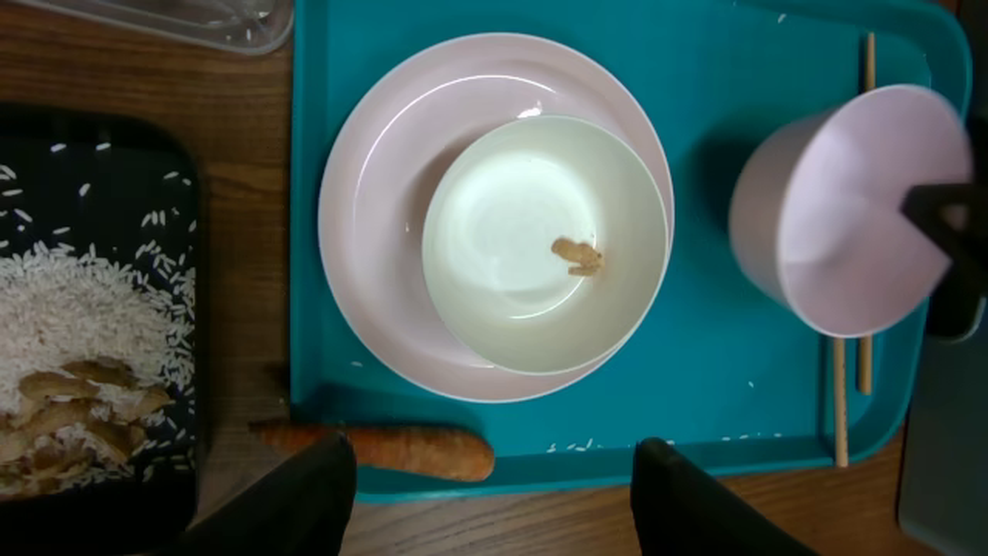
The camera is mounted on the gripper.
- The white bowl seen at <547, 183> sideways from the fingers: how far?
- 1.1 inches to the right, more or less.
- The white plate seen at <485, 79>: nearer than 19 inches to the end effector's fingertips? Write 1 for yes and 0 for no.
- 1
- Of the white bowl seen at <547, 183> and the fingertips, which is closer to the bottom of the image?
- The fingertips are closer to the bottom edge than the white bowl seen at <547, 183>.
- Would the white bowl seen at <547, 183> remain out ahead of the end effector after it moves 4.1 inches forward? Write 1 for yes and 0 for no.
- 1
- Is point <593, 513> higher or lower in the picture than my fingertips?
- In the picture, point <593, 513> appears lower than the fingertips.
